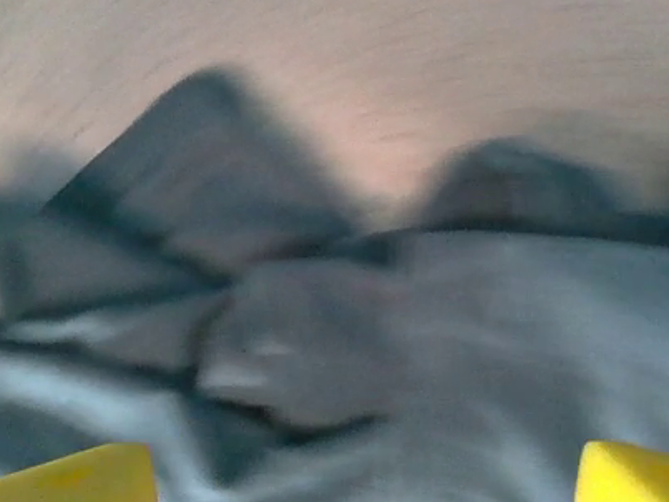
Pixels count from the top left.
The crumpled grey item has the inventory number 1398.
how far do the fingers have to go forward to get to the spot at (485, 359)
No need to be exact. Spell it out. Answer: One hundred nine millimetres.
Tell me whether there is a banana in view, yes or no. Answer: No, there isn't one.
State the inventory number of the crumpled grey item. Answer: It is 1398.
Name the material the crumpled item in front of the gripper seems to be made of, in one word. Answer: Fabric
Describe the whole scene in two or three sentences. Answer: A crumpled, blue-grey piece of what looks like cloth fills most of the blurry view, with folds and dark creases across it. Behind it is a plain beige surface. Two yellow gripper tips show at the bottom corners.
